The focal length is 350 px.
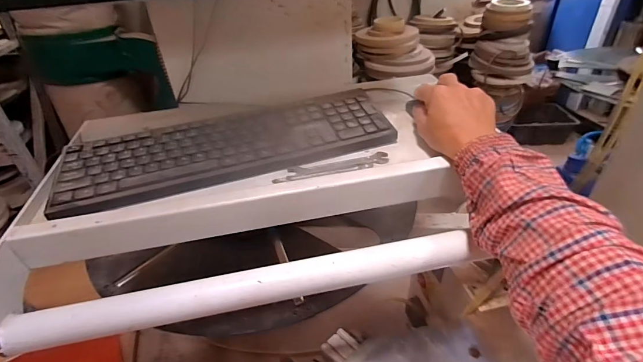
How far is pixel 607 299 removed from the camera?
0.237 metres

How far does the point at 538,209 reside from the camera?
0.303 metres

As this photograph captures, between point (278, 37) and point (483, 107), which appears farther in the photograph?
point (278, 37)

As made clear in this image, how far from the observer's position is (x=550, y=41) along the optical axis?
2.249 m

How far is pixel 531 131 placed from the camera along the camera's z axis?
228.3 centimetres

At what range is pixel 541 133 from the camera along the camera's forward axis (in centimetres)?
229.0

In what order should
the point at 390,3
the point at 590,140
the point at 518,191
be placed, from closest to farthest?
the point at 518,191 → the point at 590,140 → the point at 390,3

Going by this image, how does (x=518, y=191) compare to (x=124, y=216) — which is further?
(x=124, y=216)

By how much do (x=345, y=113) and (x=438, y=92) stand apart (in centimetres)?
12.8

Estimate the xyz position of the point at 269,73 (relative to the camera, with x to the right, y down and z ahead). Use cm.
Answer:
(-8.7, -17.9, 58.9)

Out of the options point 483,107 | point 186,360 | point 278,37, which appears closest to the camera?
point 483,107

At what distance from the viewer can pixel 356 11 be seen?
81.85 inches

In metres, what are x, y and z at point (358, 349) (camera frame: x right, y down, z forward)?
(0.052, 0.236, 0.496)

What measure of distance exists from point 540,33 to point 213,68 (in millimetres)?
2529

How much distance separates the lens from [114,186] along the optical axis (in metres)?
0.410

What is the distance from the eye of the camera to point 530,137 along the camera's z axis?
7.499 ft

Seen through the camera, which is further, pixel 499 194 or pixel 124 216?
pixel 124 216

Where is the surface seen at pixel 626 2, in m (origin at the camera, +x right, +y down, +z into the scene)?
(1.567, -0.918, 1.809)

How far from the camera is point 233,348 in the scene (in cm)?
135.5

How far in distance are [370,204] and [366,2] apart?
1977mm

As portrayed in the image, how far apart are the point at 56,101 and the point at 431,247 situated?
1.945 meters

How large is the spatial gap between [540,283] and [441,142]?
192 mm

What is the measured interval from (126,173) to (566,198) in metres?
0.460
